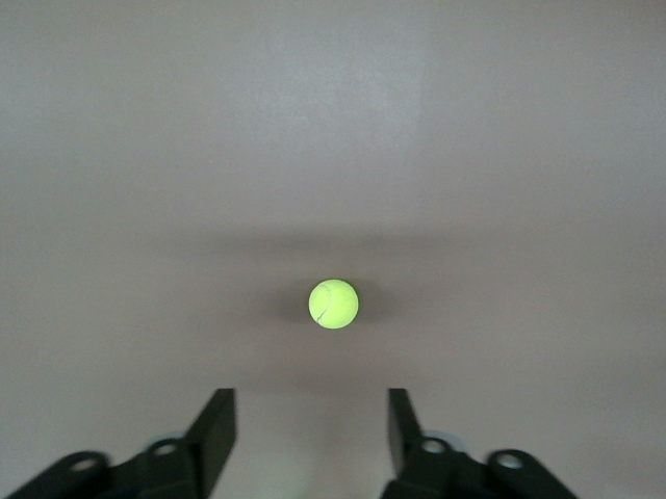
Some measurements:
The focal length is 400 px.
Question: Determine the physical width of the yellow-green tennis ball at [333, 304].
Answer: Roughly 62 millimetres

